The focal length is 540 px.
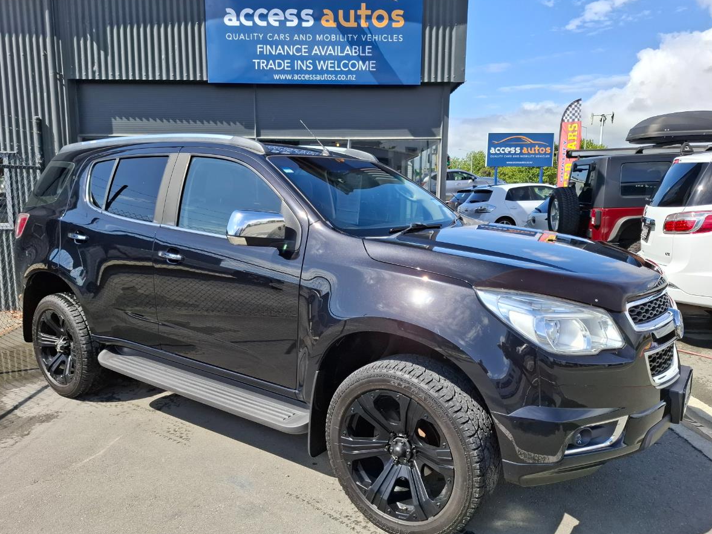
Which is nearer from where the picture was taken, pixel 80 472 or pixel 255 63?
pixel 80 472

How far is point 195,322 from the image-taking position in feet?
10.7

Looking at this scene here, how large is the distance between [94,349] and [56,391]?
0.68m

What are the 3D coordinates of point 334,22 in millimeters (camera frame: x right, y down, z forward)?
(-324, -3747, 8153)

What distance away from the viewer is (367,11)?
8.13 metres

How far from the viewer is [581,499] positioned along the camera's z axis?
9.58 ft

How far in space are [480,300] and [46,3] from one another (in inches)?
342

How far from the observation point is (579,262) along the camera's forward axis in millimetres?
2575

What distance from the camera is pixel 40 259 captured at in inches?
165

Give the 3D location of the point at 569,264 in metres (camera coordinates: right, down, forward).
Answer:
(1.00, -0.01, 2.52)

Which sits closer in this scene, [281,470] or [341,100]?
[281,470]

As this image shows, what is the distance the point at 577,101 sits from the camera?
22720 mm

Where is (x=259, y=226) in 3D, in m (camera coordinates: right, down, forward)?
(-0.49, -0.21, 2.74)

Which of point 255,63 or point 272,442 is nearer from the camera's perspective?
point 272,442

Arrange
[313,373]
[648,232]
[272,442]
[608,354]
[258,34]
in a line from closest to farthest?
[608,354] → [313,373] → [272,442] → [648,232] → [258,34]

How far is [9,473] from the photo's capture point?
3.17 metres

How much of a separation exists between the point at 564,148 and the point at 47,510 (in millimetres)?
22686

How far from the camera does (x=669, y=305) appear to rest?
108 inches

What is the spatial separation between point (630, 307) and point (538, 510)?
1.22 meters

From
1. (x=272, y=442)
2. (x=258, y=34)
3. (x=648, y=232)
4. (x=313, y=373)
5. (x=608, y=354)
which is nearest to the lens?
(x=608, y=354)

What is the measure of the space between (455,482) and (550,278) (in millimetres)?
980

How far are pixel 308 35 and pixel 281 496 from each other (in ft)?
23.4

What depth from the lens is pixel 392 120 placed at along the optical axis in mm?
8596
